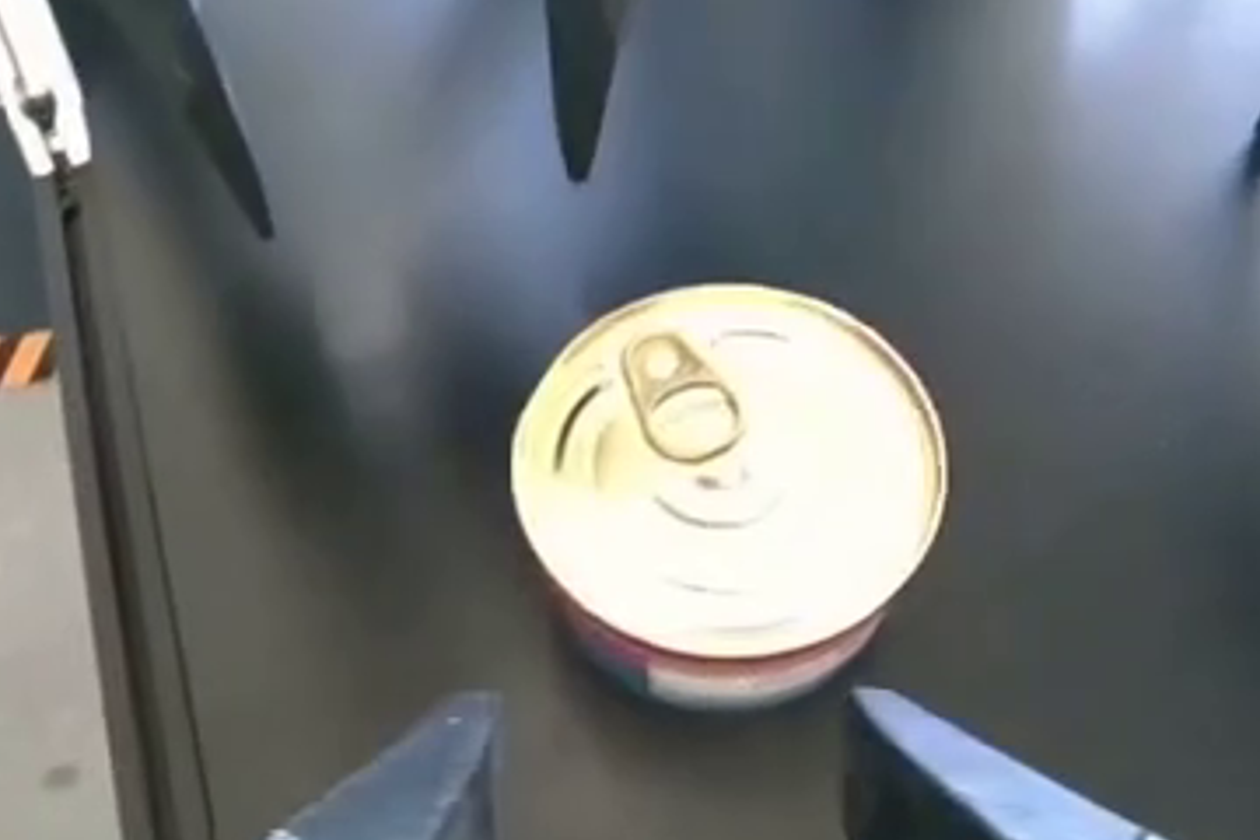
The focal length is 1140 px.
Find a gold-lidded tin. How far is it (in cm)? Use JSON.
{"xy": [729, 442], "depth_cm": 23.4}
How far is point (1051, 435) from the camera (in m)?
0.282
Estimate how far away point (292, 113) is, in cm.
34.9
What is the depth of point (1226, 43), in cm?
33.5
